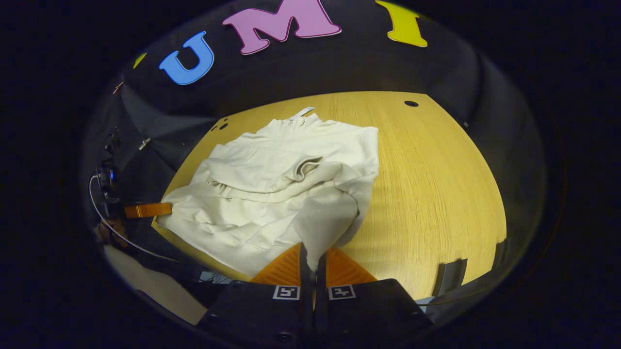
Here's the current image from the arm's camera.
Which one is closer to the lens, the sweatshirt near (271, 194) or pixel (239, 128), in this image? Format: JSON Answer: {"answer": "sweatshirt near (271, 194)"}
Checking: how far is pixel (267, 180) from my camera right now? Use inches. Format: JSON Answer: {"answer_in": 12.7}
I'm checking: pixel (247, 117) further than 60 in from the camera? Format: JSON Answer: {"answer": false}
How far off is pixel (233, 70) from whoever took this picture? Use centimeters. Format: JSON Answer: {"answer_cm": 40.7}
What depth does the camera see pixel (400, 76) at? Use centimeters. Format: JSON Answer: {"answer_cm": 44.2}
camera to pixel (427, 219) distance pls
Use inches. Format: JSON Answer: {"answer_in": 8.2}
